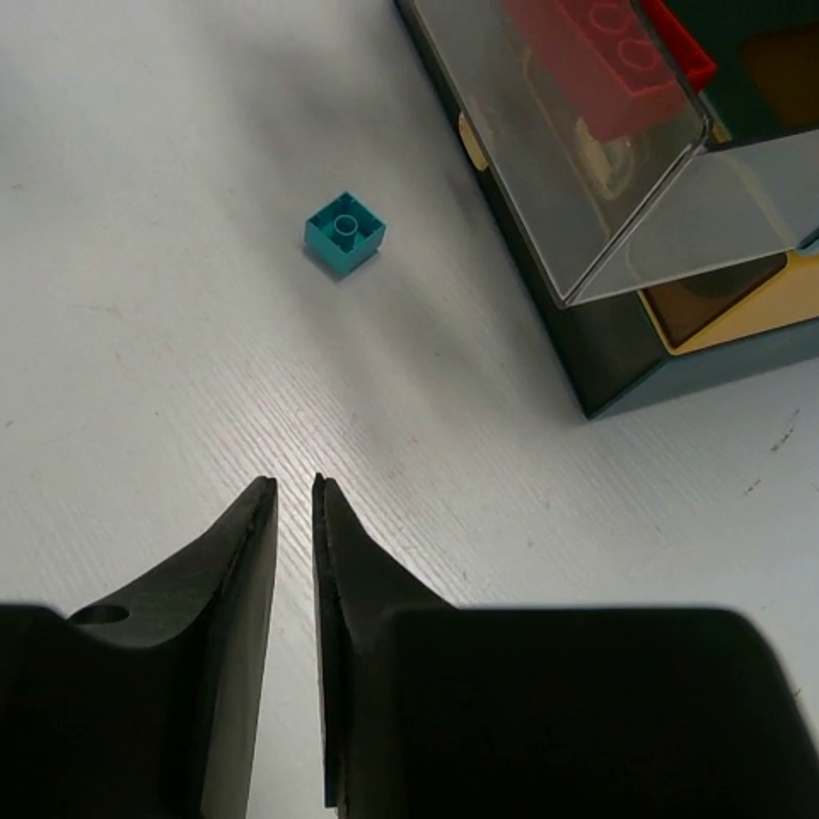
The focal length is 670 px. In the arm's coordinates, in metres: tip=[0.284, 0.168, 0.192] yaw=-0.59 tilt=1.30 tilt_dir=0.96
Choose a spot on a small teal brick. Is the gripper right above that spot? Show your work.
Small teal brick: pixel (343, 234)
Spot straight below the gripper: (270, 604)
Gap right in the picture ≈ 0.031 m
Gap up in the picture ≈ 0.193 m
Picture right, in the arm's axes = (cos(yaw), sin(yaw)) = (cos(-0.59), sin(-0.59)) = (0.831, -0.556)
Picture up, in the arm's axes = (-sin(yaw), cos(yaw)) = (0.556, 0.831)
Move = gap right · picture right + gap up · picture up = 0.031 · (0.831, -0.556) + 0.193 · (0.556, 0.831) = (0.133, 0.143) m
New position = tip + move = (0.284, 0.168) + (0.133, 0.143) = (0.417, 0.311) m
Distance to move = √(0.133² + 0.143²) = 0.195 m
Lined up (within 0.02 m)? 0.195 ≥ 0.02, so no
